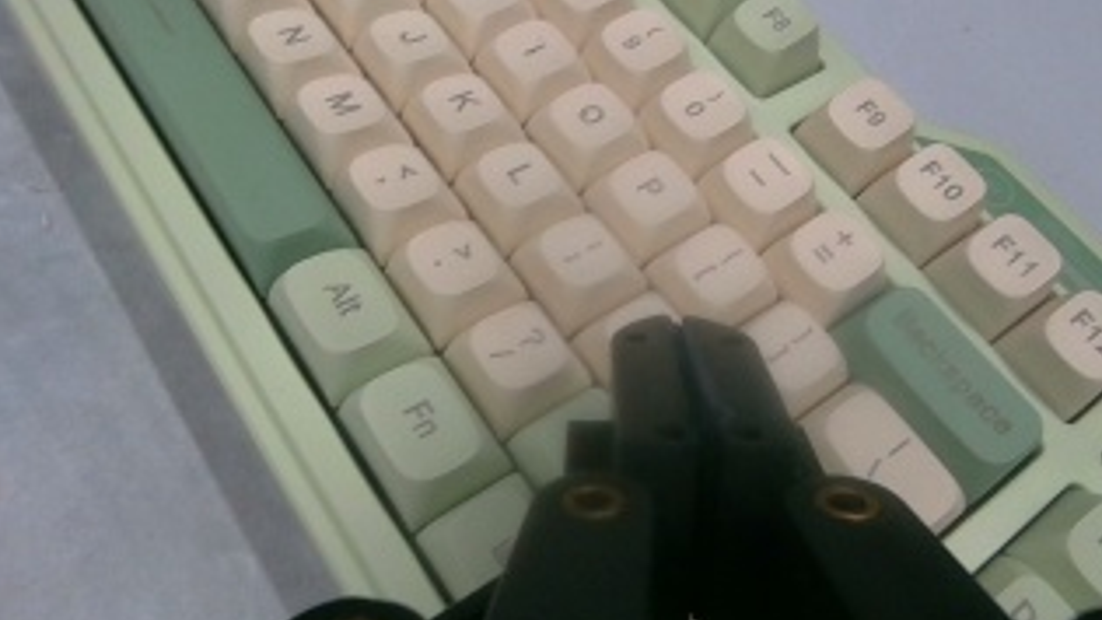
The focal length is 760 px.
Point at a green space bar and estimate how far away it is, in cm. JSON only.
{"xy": [257, 187], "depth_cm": 12.5}
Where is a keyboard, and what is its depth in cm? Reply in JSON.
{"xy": [463, 152], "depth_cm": 13.6}
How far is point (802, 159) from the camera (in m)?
0.148
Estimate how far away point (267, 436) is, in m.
0.115
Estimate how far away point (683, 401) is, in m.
0.085
